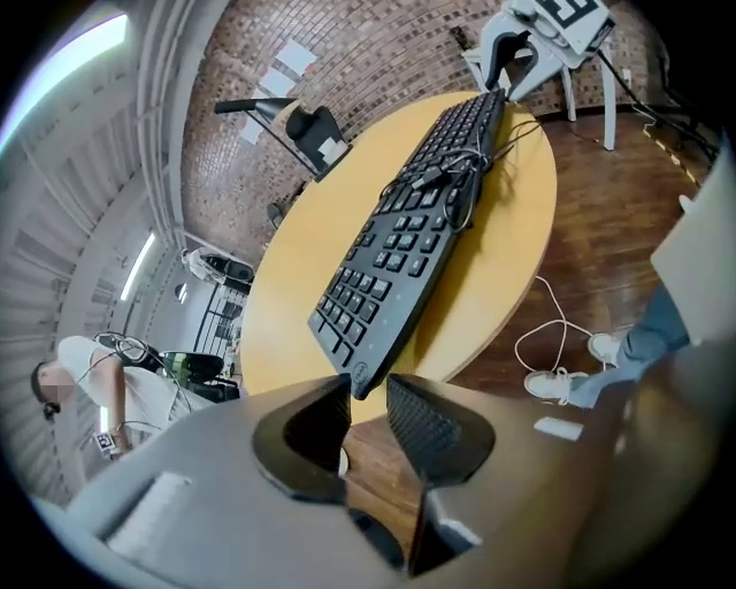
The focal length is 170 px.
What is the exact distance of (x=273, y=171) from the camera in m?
1.779

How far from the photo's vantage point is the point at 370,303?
0.473 feet

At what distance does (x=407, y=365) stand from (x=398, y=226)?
0.119 metres

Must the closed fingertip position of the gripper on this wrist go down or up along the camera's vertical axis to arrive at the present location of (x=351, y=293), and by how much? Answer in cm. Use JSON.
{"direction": "up", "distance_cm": 5.1}

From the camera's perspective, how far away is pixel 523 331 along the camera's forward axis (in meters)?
0.618

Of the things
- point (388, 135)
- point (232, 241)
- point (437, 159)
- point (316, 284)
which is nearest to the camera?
point (437, 159)

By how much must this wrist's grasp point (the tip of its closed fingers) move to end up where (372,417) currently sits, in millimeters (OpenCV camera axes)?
(-4, 51, 16)

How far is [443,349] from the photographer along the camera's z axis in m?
0.114

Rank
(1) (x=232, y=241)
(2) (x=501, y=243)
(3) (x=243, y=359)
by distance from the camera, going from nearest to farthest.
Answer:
(2) (x=501, y=243), (3) (x=243, y=359), (1) (x=232, y=241)

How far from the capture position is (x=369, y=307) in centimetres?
14.6

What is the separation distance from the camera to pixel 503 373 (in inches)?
24.12

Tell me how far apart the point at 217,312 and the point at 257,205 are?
3.226m

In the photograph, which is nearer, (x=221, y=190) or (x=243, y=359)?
(x=243, y=359)

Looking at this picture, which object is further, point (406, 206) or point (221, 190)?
point (221, 190)

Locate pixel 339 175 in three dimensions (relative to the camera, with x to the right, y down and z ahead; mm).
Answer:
(-85, -366, 485)

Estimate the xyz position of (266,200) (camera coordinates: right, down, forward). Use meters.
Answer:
(-1.527, -1.380, 2.246)

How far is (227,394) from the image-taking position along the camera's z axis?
1261 mm

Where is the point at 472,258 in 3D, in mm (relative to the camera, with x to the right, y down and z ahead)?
(83, -26, 124)

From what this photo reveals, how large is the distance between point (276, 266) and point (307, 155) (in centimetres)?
134.0

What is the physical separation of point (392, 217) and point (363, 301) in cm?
9.3

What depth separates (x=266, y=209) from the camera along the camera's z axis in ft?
7.993

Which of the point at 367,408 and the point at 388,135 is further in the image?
the point at 388,135

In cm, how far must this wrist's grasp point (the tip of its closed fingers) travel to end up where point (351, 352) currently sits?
3.5

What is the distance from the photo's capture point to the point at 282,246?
579 millimetres

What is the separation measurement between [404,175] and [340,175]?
379mm

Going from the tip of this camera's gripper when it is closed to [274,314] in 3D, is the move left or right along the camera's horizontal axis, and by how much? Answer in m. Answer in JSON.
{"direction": "left", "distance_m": 0.219}
